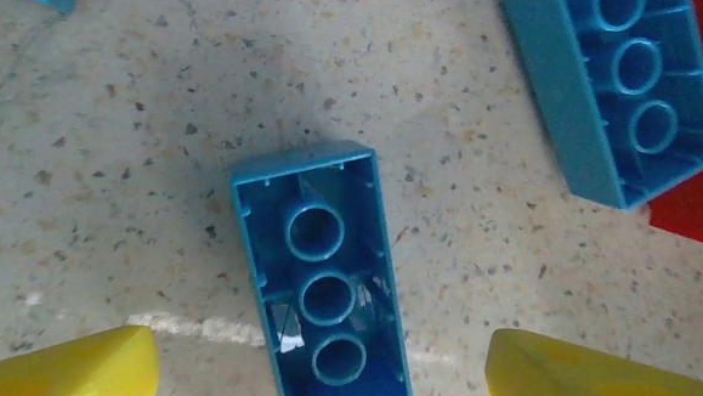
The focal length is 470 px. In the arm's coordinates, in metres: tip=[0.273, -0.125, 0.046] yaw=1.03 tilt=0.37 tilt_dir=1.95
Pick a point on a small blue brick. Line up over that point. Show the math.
Small blue brick: at (310, 213)
Spot straight below the gripper: (306, 320)
Error right in the picture ≈ 0.002 m
Error up in the picture ≈ 0.022 m
Picture right, in the arm's axes = (cos(yaw), sin(yaw)) = (cos(1.03), sin(1.03)) = (0.515, 0.857)
Picture up, in the arm's axes = (-sin(yaw), cos(yaw)) = (-0.857, 0.515)
Move = error right × picture right + error up × picture up = 0.002 × (0.515, 0.857) + 0.022 × (-0.857, 0.515) = (-0.018, 0.013) m
Goal = tip + move = (0.273, -0.125) + (-0.018, 0.013) = (0.255, -0.112) m
Distance to move = √((-0.018)² + 0.013²) = 0.022 m
Lined up before the move (within 0.02 m)? 0.022 ≥ 0.02, so no
